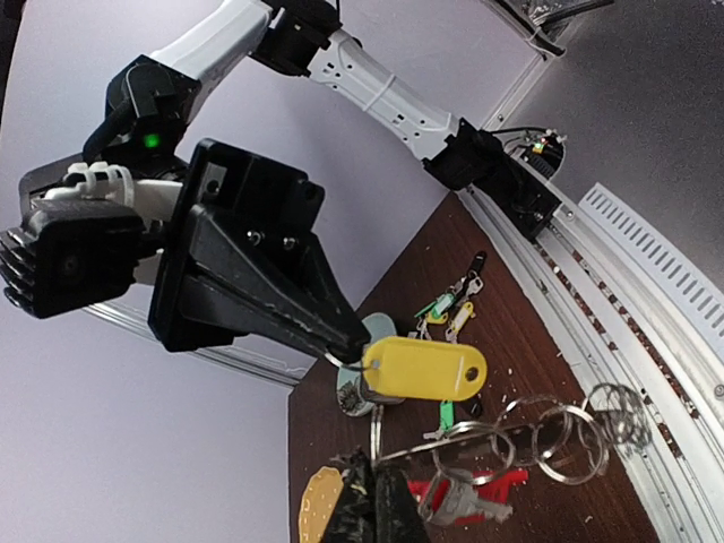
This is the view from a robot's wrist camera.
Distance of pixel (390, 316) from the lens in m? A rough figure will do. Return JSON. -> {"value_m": 0.72}
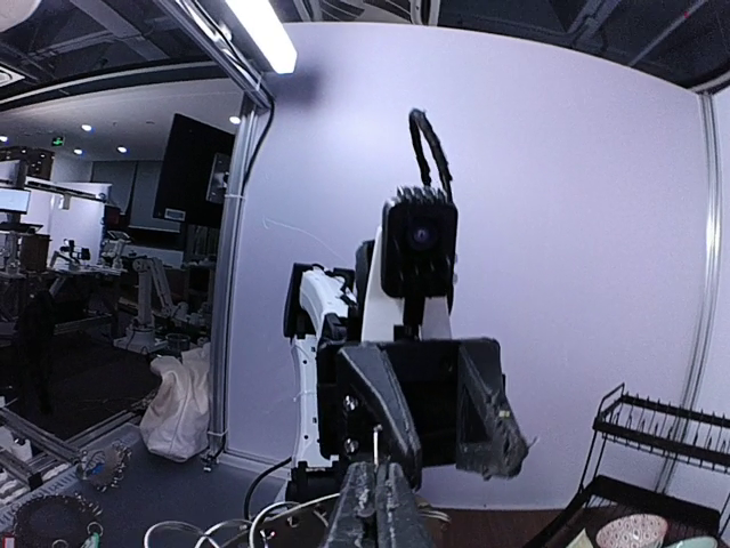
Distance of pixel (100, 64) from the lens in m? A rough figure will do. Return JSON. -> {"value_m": 2.99}
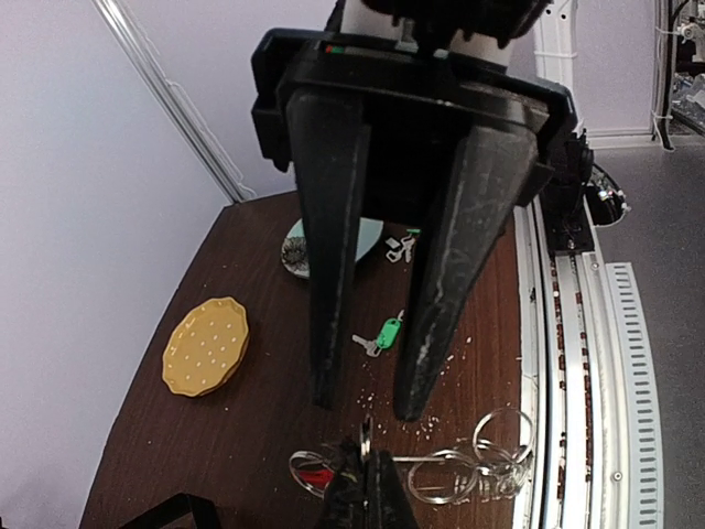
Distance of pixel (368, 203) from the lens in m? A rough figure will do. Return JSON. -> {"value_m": 0.13}
